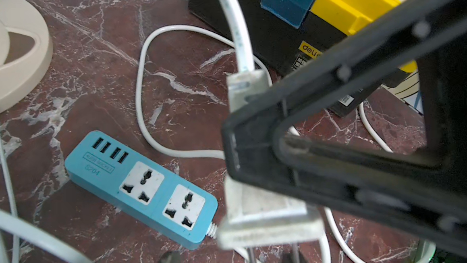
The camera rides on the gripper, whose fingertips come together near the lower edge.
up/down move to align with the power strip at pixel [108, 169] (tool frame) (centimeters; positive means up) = -9.3
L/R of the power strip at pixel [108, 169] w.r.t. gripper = left
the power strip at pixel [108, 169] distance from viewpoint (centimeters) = 28.0
